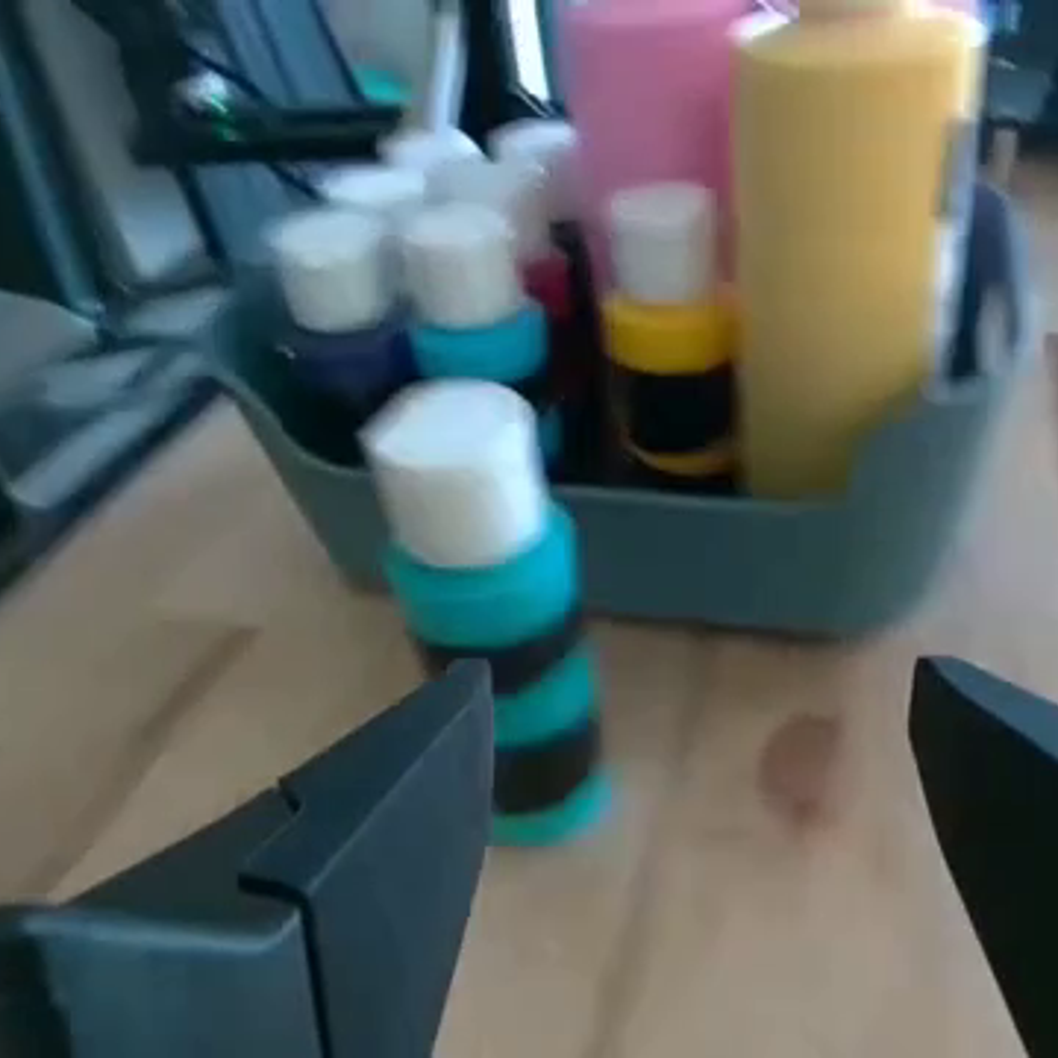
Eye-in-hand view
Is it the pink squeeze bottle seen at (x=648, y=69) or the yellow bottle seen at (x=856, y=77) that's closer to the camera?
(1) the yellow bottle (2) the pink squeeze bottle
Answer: 1
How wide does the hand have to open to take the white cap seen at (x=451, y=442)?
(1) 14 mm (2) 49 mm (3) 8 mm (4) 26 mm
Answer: 4
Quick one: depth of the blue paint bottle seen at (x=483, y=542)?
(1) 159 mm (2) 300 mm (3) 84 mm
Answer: 1
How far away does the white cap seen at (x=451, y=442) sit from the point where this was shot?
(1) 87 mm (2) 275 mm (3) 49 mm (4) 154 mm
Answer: 4
